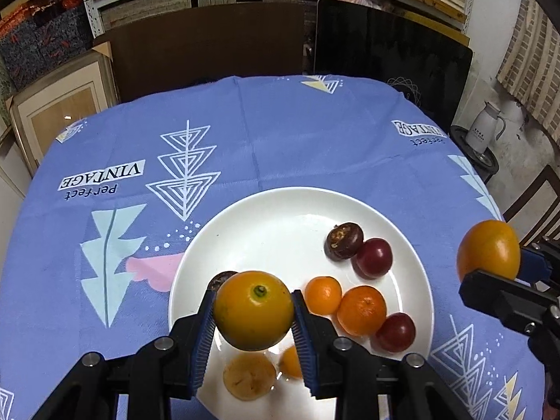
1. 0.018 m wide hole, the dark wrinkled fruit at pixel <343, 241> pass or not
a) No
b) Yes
a) No
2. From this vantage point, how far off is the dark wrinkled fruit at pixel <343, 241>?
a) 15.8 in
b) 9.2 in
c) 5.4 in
b) 9.2 in
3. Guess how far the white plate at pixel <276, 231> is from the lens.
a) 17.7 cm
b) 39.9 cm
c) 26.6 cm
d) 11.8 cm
c) 26.6 cm
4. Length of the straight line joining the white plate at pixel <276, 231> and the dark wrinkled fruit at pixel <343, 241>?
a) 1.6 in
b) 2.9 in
b) 2.9 in
